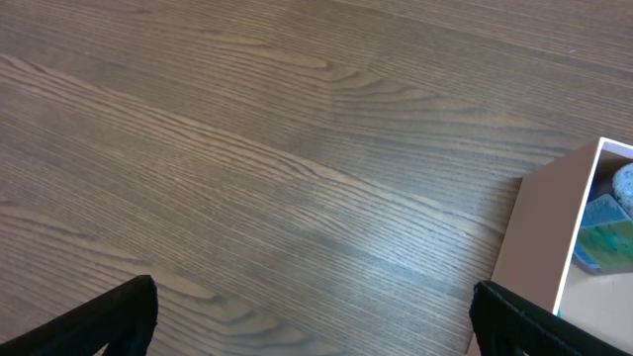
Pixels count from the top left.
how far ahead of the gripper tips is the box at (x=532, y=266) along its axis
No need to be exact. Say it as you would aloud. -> One hundred eighteen millimetres
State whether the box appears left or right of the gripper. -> Right
